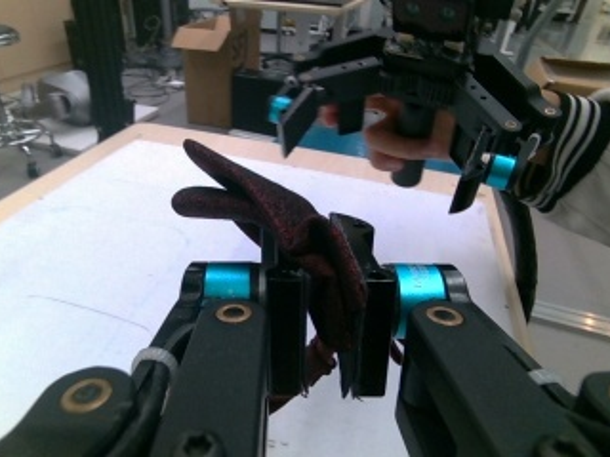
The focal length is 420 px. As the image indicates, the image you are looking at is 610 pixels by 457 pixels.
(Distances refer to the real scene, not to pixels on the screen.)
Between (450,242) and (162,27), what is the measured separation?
3.450m

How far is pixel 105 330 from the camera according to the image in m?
0.311

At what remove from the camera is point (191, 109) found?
2.327m

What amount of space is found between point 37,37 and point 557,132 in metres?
3.263

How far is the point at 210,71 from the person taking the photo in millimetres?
2163

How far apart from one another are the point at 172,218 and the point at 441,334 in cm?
41.5

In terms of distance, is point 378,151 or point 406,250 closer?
point 378,151

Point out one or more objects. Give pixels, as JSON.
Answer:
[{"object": "bow tie", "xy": [288, 229]}]

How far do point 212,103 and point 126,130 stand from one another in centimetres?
167.5

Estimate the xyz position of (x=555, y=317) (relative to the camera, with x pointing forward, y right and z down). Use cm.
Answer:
(138.6, 80.1, 28.5)

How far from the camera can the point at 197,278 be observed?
0.278ft

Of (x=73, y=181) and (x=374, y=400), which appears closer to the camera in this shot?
(x=374, y=400)

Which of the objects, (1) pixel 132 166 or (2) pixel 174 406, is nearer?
(2) pixel 174 406

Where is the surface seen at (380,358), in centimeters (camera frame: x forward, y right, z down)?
(8.9, 1.6, 2.8)

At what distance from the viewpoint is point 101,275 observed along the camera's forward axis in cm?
36.0

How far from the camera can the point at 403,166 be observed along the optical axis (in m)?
0.304

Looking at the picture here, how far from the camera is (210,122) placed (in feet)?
7.665

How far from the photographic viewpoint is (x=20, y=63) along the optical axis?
2.540 m
